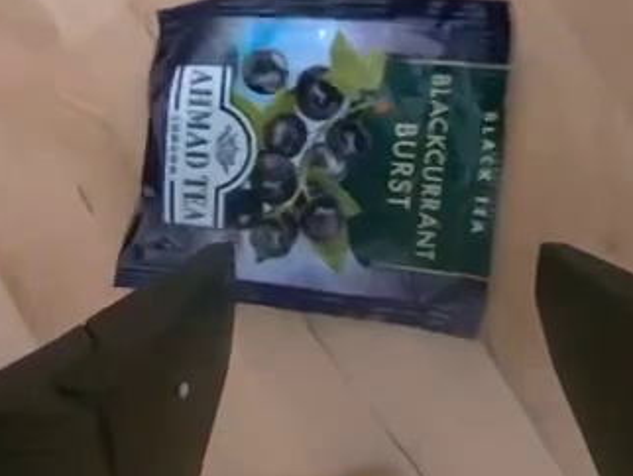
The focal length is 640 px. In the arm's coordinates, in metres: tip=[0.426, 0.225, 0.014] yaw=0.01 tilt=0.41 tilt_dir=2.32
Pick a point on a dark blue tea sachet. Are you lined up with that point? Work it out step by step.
Dark blue tea sachet: at (323, 158)
Going straight down, the gripper lands at: (408, 250)
Gap right in the picture ~ -0.017 m
Gap up in the picture ~ 0.018 m
Picture right, in the arm's axes = (cos(yaw), sin(yaw)) = (cos(0.01), sin(0.01)) = (1.000, 0.010)
Picture up, in the arm's axes = (-sin(yaw), cos(yaw)) = (-0.010, 1.000)
Move = gap right * picture right + gap up * picture up = -0.017 * (1.000, 0.010) + 0.018 * (-0.010, 1.000) = (-0.017, 0.018) m
New position = tip + move = (0.426, 0.225) + (-0.017, 0.018) = (0.409, 0.243) m
Length of the move = sqrt((-0.017)**2 + 0.018**2) = 0.025 m
Lined up (within 0.02 m)? 0.025 >= 0.02, so no
